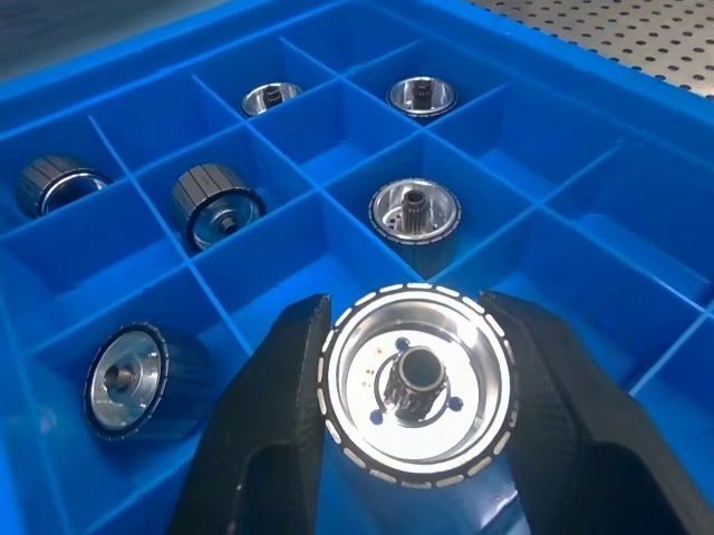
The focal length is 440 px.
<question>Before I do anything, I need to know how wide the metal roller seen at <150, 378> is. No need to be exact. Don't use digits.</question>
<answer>four centimetres</answer>
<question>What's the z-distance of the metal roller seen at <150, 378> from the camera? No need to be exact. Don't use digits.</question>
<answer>thirteen centimetres</answer>
